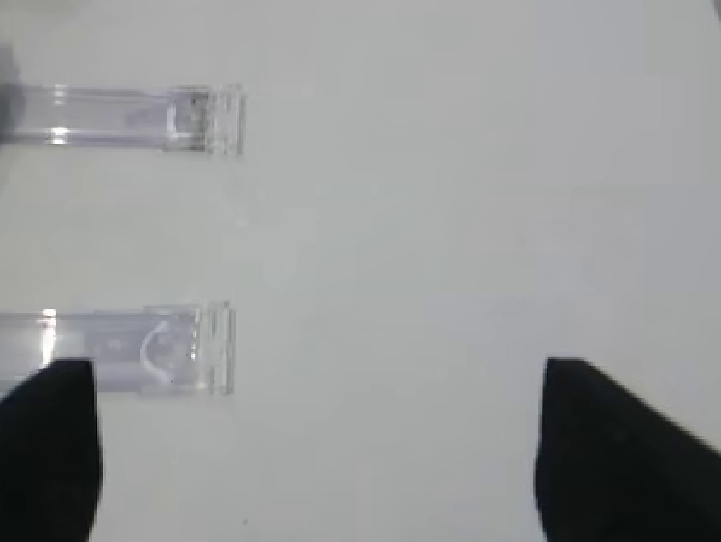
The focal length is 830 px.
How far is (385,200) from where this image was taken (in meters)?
0.40

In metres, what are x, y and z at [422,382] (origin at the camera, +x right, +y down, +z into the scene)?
(0.026, 0.047, 0.356)

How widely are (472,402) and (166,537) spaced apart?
0.13 metres

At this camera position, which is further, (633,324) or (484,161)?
(484,161)

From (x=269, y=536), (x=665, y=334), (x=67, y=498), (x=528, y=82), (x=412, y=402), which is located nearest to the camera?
(x=67, y=498)

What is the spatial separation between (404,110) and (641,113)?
126 mm

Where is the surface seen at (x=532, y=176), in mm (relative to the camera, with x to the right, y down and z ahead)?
(85, -47, 418)

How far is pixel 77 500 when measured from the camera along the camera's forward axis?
11.0cm

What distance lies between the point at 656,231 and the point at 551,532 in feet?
1.04

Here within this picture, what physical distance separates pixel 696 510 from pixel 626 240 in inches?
13.32

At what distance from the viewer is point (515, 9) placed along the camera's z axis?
47.8 centimetres

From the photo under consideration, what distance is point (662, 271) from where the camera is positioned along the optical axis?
0.40 metres

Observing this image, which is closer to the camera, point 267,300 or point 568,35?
point 267,300

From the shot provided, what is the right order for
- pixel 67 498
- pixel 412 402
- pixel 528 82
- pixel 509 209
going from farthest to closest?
pixel 528 82 > pixel 509 209 > pixel 412 402 > pixel 67 498

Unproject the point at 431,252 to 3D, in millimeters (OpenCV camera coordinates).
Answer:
(33, -9, 389)

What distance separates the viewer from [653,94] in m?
0.45

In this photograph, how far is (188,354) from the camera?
350mm

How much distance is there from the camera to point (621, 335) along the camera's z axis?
14.87 inches

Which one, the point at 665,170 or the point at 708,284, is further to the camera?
the point at 665,170

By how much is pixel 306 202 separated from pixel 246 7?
135mm

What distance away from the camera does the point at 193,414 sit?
33.7 cm

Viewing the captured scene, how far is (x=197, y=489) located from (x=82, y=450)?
0.22m

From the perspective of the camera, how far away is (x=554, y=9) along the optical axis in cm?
48.1
